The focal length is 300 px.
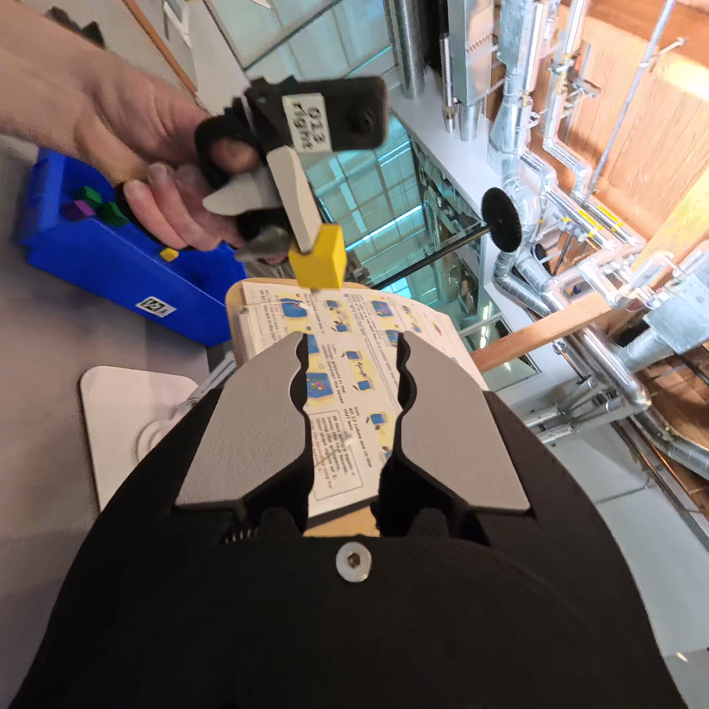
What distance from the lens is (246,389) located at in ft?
0.302

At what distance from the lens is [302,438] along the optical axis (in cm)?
7.6

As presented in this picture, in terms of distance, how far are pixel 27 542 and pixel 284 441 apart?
11.83 inches

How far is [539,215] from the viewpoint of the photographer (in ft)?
9.406

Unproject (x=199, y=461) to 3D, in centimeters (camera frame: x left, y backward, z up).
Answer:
(3.6, -7.0, -2.5)

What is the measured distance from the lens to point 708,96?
1661mm

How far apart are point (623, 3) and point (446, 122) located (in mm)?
1927

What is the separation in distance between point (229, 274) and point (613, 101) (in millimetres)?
3568

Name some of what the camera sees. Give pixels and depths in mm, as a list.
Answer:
- instruction sheet [345,383]: 354 mm

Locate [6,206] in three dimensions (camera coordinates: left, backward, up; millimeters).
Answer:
(386, -330, 164)

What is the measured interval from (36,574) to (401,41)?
548.2 centimetres

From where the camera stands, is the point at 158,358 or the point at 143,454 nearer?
the point at 143,454

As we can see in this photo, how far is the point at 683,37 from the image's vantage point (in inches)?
67.00

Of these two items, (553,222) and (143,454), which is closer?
(143,454)

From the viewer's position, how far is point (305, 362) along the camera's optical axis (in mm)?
116

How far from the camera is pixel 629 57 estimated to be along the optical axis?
1917 millimetres

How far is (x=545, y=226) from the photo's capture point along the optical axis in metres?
3.307

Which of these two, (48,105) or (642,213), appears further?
(642,213)
